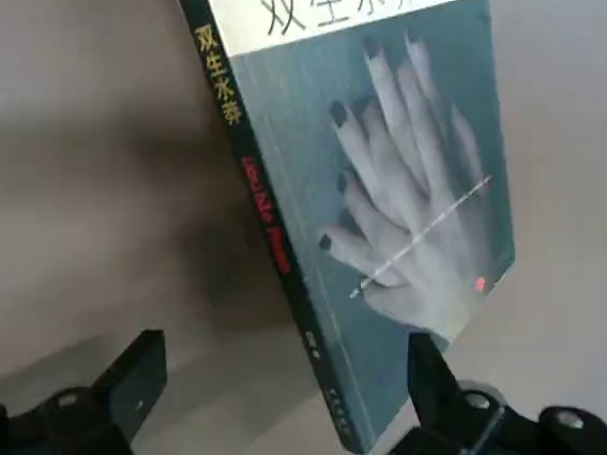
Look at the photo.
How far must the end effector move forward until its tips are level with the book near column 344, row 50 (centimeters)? 1.0cm
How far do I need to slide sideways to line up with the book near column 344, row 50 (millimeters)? 20mm to the right
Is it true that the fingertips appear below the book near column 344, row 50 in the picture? yes
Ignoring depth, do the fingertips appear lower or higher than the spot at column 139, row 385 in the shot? higher
